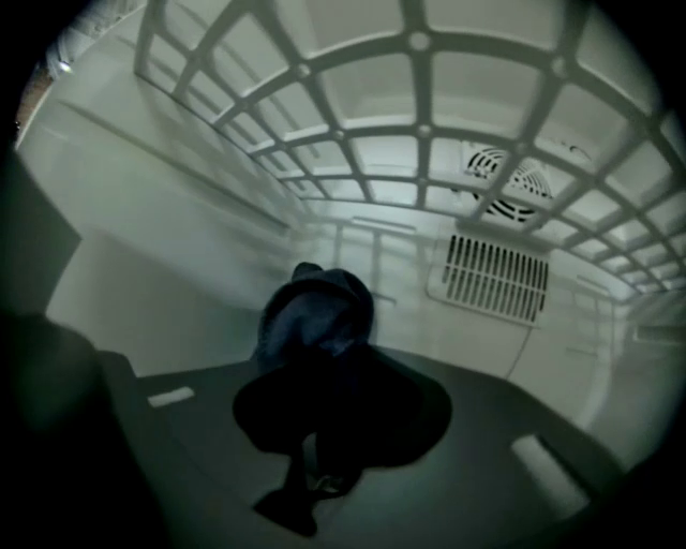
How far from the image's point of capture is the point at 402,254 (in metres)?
0.12

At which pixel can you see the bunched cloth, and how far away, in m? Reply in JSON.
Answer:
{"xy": [318, 314], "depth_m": 0.099}

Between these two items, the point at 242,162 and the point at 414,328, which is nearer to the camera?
the point at 242,162

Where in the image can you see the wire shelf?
(419,113)

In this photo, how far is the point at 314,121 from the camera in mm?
119

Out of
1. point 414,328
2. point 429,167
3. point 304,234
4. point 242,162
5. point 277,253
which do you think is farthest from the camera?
point 304,234

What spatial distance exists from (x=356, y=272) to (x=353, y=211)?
5.7 cm

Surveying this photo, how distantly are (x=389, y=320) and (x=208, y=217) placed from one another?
0.14 m

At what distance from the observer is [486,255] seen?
9.7 cm

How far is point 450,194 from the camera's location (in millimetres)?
112

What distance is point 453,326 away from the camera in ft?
0.32

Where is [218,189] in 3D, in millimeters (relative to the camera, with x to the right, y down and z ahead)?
(-76, -46, 76)

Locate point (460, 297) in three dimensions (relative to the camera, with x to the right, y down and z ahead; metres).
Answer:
(0.083, 0.023, 0.100)

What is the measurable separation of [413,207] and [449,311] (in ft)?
0.25

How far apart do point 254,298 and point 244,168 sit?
0.10 metres

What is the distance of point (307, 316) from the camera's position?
99 mm

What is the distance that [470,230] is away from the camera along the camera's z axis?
10.4cm

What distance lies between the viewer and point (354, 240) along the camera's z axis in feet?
0.45

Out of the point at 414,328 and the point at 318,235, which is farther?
the point at 318,235
